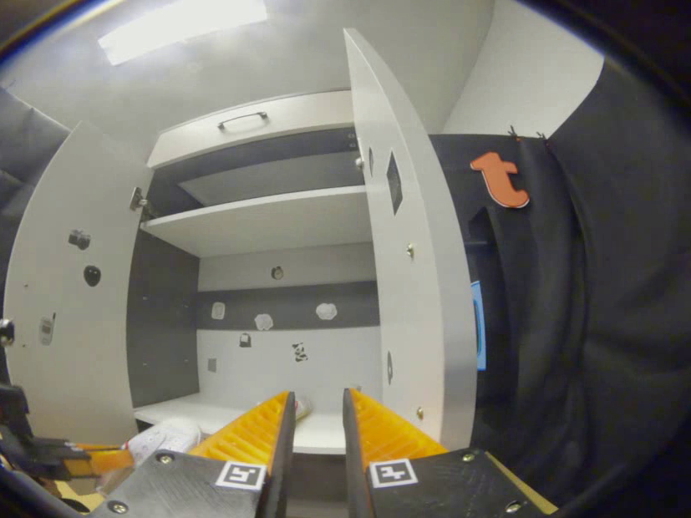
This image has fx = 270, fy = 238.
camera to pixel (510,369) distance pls 62.3 cm.
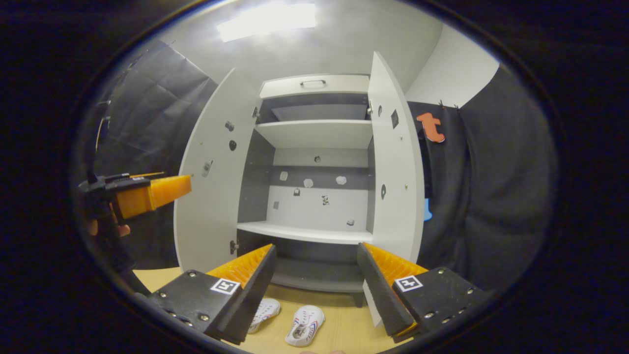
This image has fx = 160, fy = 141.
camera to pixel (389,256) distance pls 10.8 cm.
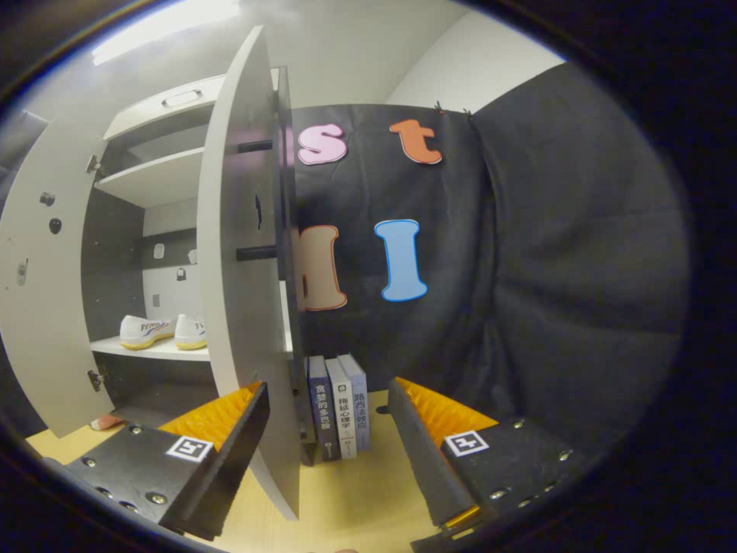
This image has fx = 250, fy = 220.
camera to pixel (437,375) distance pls 83.8 cm.
